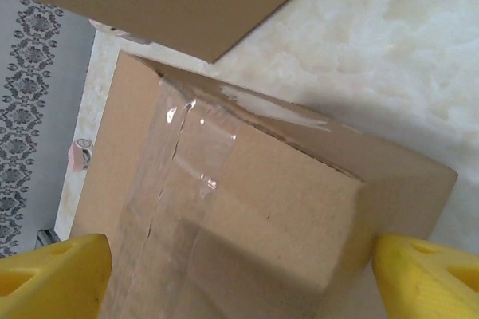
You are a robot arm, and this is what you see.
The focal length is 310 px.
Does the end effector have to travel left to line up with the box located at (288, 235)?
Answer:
Nope.
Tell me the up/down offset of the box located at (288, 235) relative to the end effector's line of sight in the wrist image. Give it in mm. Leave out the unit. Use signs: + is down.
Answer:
-8
